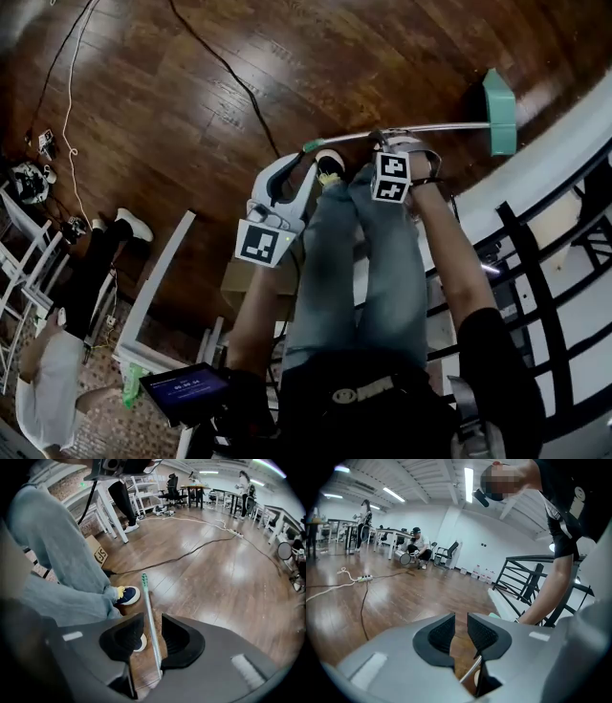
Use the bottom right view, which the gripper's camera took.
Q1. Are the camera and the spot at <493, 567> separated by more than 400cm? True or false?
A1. false

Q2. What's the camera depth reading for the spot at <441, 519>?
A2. about 260cm

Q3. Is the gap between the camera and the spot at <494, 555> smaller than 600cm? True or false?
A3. true

